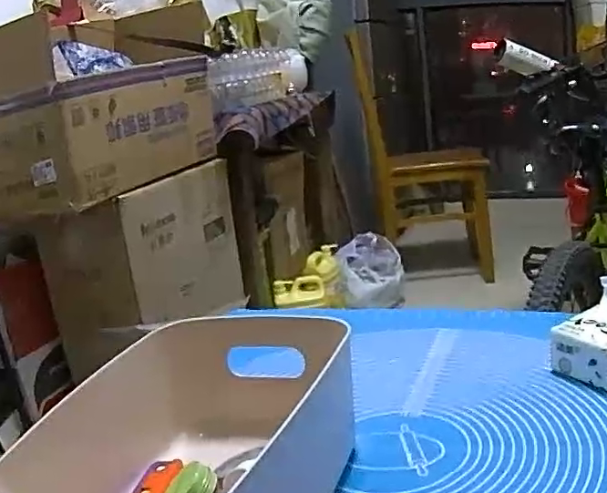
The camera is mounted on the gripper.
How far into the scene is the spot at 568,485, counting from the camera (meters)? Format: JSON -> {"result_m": 0.492}
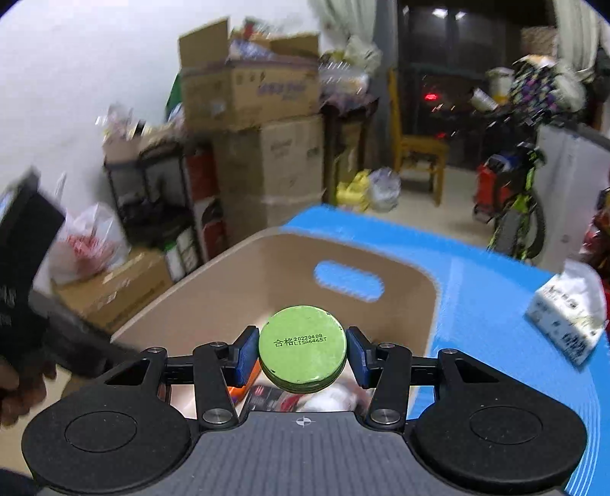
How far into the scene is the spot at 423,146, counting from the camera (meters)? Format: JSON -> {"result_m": 1.694}
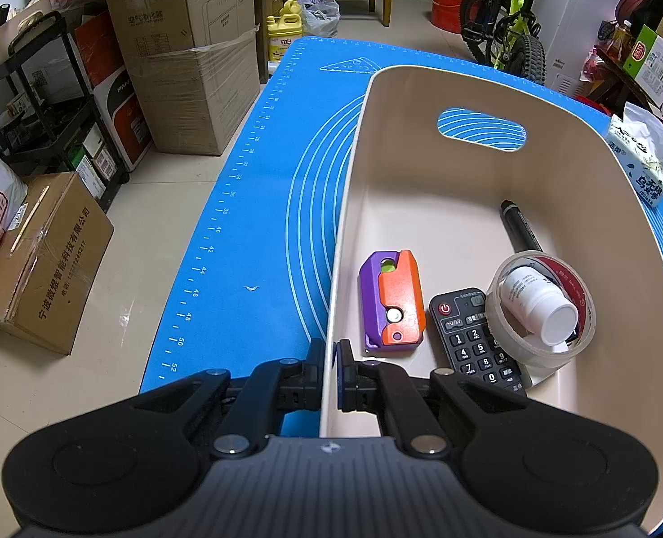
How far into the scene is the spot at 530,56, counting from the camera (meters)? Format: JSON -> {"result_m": 0.497}
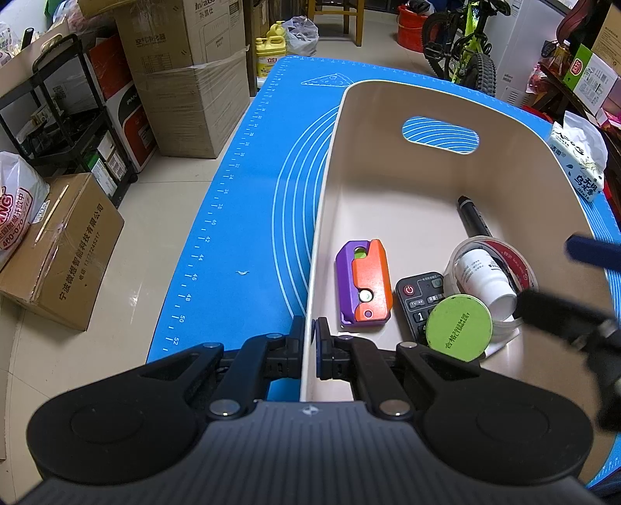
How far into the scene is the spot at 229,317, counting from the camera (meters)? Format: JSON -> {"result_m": 0.227}
